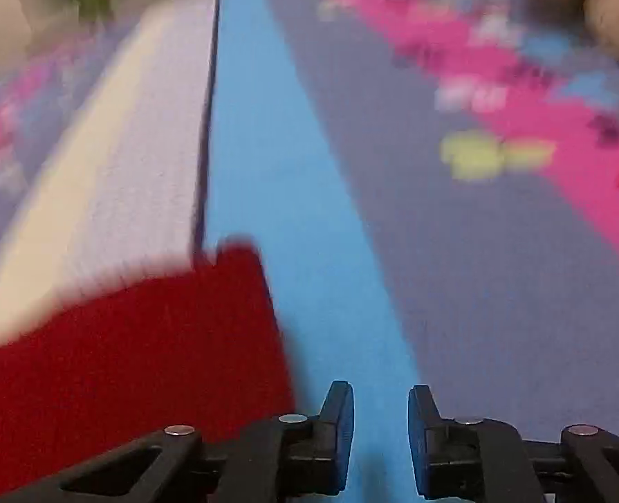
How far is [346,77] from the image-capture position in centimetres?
54.6

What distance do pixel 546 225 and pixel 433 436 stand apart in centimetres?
21.3

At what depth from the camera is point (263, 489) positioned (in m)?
0.072

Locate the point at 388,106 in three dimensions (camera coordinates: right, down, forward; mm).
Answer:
(69, -132, 455)

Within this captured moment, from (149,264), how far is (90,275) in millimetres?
52

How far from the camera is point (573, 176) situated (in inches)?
11.99

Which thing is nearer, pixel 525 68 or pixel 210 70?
pixel 525 68

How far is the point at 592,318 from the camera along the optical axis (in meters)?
0.209

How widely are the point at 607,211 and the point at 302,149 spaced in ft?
0.790

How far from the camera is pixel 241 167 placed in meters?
0.416

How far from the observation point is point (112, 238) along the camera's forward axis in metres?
0.381

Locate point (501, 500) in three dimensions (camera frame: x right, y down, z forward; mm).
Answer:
(27, 36, 64)

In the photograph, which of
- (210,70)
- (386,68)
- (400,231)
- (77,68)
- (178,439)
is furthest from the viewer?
(77,68)

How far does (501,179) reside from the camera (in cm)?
31.8

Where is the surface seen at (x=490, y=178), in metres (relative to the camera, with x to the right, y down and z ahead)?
(0.118, -0.049, 0.323)

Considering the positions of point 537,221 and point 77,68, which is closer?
point 537,221

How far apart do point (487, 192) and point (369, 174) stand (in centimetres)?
8.7

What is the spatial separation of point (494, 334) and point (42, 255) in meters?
0.357

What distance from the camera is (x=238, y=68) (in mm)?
671

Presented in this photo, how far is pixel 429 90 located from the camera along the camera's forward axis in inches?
18.39

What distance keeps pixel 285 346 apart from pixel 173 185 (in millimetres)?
230

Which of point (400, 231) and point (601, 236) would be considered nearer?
point (601, 236)

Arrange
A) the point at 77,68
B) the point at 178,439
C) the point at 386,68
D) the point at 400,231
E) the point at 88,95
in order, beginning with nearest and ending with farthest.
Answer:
the point at 178,439 → the point at 400,231 → the point at 386,68 → the point at 88,95 → the point at 77,68
